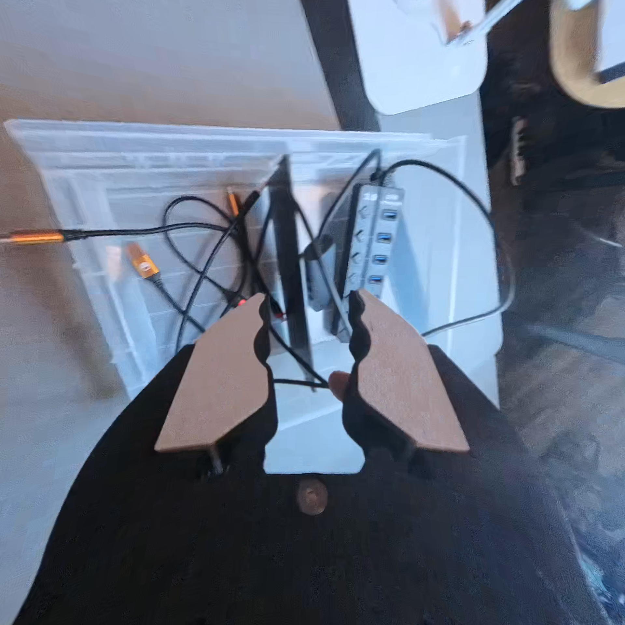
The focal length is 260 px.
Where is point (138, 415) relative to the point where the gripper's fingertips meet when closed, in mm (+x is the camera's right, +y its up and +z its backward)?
(-45, -35, 76)

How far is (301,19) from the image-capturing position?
23.2cm

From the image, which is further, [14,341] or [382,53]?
[382,53]

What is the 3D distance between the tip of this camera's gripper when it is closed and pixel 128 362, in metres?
0.166

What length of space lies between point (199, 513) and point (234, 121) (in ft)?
0.928

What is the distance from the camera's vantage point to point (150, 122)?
212mm

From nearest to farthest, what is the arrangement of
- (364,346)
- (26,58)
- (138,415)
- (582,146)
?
(138,415) < (364,346) < (26,58) < (582,146)

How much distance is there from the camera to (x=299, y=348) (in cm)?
26.4

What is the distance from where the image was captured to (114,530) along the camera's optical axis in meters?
0.048

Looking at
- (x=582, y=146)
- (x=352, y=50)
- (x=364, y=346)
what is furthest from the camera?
(x=582, y=146)

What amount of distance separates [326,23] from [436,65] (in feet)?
0.428

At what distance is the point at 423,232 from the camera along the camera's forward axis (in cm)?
34.3

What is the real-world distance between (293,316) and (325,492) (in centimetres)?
21.1

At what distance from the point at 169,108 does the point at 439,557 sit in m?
0.302

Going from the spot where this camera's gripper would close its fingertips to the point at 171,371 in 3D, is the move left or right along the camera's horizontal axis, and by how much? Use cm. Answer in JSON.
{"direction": "left", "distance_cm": 4.3}

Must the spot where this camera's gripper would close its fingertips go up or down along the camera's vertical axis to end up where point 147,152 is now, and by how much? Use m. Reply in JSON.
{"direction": "up", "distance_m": 0.086}

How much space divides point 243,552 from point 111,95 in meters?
0.294

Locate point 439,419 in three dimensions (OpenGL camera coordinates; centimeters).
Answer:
(3.3, -2.8, -6.8)

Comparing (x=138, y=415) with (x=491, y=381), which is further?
(x=491, y=381)

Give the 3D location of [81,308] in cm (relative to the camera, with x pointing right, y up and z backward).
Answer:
(-20.1, 0.4, -22.8)

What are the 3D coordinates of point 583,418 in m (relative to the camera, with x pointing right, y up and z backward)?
(2.566, -0.999, -2.480)

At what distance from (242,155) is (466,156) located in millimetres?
310

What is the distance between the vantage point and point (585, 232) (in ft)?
5.483

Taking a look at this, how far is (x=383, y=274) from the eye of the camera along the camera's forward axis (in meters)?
0.282

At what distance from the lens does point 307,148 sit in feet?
0.593

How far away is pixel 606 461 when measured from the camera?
9.359ft

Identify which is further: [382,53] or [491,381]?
[491,381]
